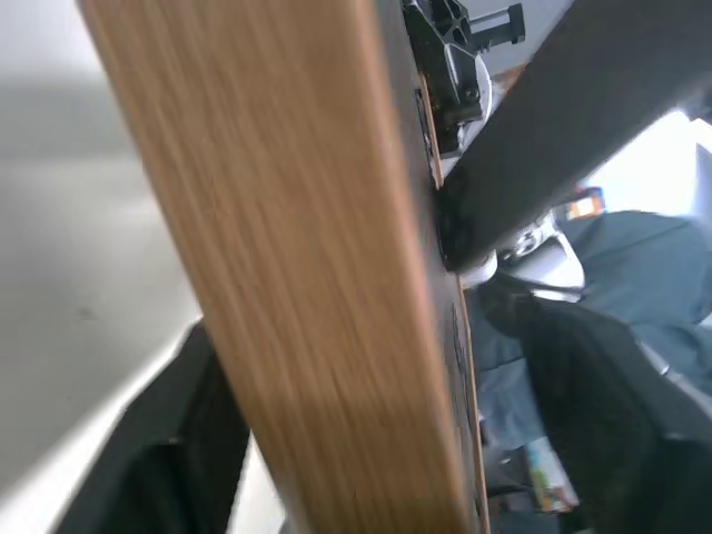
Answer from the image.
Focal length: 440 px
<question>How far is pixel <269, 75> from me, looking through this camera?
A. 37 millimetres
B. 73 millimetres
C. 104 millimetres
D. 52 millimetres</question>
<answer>D</answer>
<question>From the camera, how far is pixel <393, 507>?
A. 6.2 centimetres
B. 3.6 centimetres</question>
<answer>A</answer>
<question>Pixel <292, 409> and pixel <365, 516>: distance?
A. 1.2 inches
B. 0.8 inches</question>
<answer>B</answer>
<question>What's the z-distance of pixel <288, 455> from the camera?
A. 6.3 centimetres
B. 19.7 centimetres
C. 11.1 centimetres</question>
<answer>A</answer>
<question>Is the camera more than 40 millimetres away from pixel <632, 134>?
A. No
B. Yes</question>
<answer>B</answer>
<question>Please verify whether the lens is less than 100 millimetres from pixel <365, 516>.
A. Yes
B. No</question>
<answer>A</answer>
